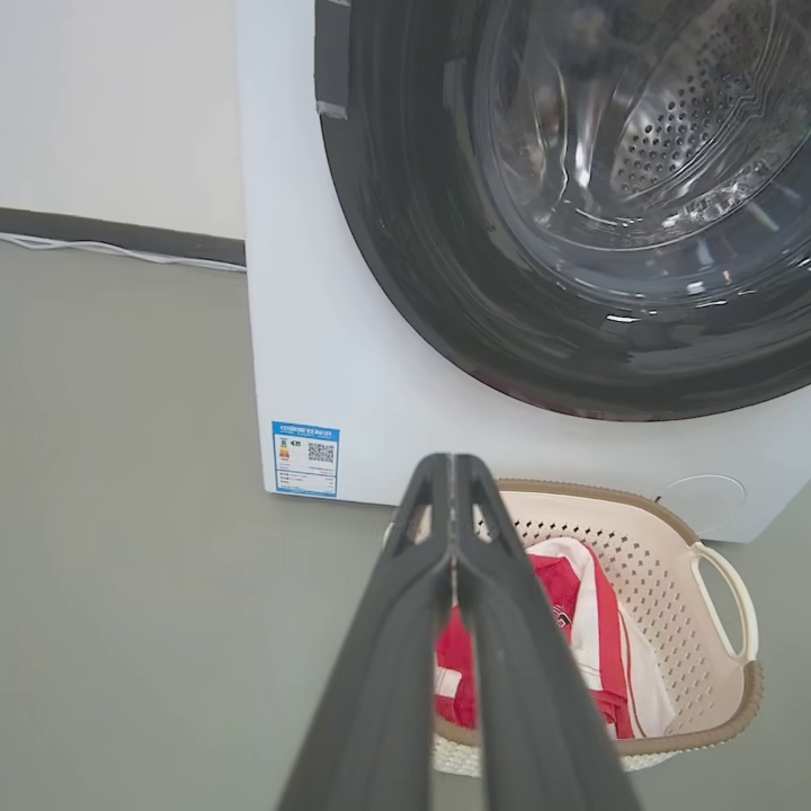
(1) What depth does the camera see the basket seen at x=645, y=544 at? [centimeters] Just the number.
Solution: 57.4
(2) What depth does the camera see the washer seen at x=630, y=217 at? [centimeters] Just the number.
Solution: 45.2
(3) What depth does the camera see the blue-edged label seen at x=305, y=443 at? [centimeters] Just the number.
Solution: 60.9
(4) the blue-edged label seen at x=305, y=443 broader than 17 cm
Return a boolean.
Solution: false
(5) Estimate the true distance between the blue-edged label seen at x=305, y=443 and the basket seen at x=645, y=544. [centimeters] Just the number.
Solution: 37.8
